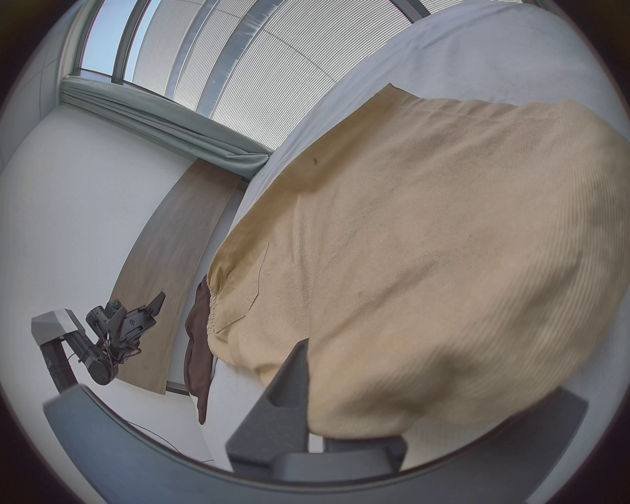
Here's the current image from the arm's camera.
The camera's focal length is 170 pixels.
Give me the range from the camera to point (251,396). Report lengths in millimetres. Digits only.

155

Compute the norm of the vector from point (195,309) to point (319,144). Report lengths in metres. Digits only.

0.53

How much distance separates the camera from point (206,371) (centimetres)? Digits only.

30

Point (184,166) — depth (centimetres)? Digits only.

100

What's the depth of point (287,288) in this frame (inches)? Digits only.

7

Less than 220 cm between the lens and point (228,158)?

yes

